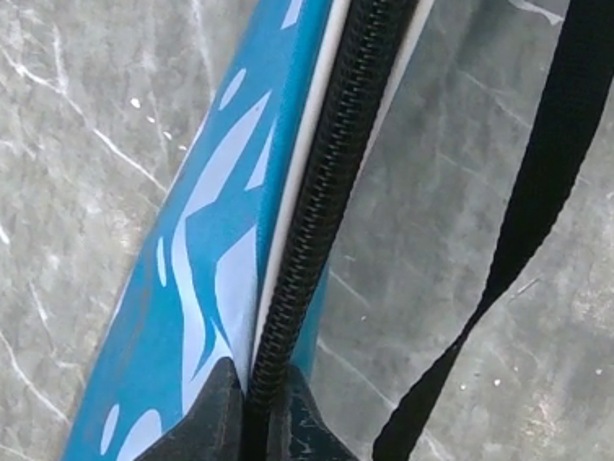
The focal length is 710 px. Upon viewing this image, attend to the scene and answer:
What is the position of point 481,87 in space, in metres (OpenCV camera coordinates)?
(0.071, -0.058, 0.295)

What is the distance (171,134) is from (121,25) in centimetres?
5.2

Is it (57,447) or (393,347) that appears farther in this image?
(57,447)

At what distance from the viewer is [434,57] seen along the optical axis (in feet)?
0.972

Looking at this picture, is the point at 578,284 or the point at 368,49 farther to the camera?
the point at 578,284

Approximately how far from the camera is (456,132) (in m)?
0.301

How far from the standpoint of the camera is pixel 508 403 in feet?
1.061

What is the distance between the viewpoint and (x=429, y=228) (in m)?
0.312

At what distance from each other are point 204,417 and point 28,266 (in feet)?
0.924

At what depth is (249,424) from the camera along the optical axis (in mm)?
108

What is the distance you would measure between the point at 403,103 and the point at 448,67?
2.3cm

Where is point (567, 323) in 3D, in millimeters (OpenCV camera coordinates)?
(115, 41, 310)

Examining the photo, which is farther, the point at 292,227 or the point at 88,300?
the point at 88,300

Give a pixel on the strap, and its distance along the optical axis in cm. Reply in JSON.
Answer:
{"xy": [570, 144], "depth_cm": 29.3}

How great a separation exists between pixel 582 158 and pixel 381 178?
0.083 meters

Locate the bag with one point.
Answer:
[204,250]

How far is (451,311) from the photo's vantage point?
319 millimetres

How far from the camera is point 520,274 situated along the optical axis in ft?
1.014

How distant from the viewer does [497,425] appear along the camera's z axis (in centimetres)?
32.7
